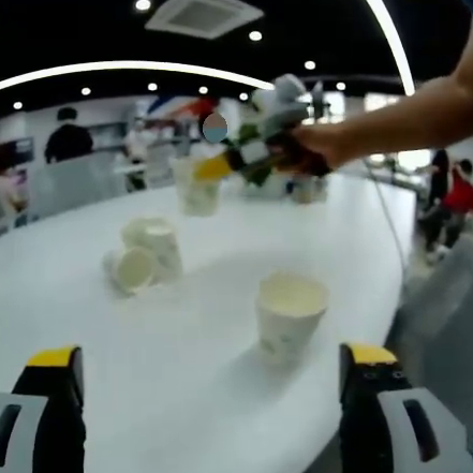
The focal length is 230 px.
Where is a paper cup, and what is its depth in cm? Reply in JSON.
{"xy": [198, 196], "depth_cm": 30.5}
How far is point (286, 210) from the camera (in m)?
0.725
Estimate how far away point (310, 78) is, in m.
3.701
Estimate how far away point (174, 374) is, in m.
0.219
